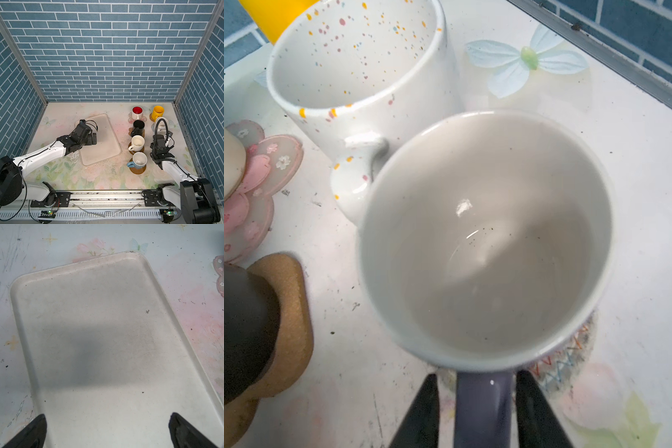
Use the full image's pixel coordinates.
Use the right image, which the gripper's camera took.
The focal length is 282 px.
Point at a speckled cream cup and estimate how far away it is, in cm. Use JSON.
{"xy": [362, 63], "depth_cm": 18.2}
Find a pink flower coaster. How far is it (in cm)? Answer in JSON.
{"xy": [253, 206], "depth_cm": 23.7}
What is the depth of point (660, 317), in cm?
15.3
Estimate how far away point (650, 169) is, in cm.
19.3
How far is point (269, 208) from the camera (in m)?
0.234
